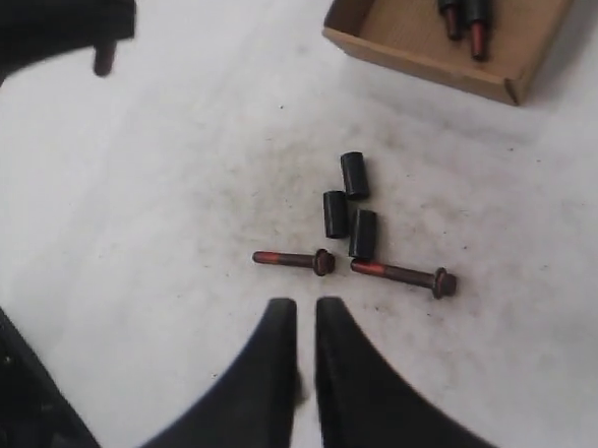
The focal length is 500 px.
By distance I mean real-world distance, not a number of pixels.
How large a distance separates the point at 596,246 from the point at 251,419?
0.282 meters

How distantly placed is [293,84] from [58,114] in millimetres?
348

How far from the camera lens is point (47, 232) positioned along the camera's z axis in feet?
1.890

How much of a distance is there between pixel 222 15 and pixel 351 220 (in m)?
0.275

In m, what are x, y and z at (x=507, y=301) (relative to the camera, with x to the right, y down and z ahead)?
(0.128, 0.047, 0.307)

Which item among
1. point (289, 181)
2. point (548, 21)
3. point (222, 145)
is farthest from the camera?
point (222, 145)

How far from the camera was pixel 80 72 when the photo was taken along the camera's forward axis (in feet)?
2.020

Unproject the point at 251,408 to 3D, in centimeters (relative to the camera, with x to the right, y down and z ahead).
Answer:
(-0.7, 2.6, 7.4)

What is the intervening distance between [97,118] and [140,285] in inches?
8.76

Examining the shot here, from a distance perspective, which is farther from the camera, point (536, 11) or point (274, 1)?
point (274, 1)

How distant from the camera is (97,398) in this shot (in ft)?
1.561

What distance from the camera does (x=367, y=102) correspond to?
39.1 cm

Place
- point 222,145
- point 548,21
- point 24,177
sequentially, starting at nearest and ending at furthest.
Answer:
point 548,21
point 222,145
point 24,177

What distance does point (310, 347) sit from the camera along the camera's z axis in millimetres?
372

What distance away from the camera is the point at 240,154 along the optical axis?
449mm

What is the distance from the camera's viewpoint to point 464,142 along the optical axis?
34.3 centimetres

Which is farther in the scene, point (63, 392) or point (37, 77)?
point (37, 77)

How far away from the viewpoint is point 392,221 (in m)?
0.358

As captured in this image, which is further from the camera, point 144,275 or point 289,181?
point 144,275

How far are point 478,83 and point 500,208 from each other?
82mm

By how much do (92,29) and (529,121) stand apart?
0.265 meters

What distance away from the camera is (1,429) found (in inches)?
19.57

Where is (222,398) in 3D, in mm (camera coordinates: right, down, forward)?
(-11, 26, 77)
